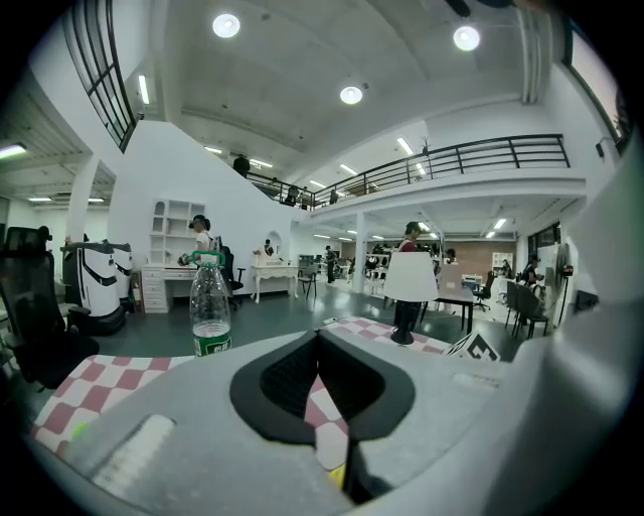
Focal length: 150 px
What's the depth to the spot at pixel [266, 252] (feet)?

11.2 ft

Compared with the spot at pixel [414, 279], is the spot at pixel [254, 235] farther from the camera?

yes

Tell me how far into the scene the spot at pixel [330, 300] sits, measured from the camera. Give it in feet.

11.8 ft

Is the gap between the camera and the spot at pixel [275, 262] smaller than 6 ft?

no

The spot at pixel [384, 120] and the spot at pixel [301, 325]: which is further from the camera?

the spot at pixel [384, 120]

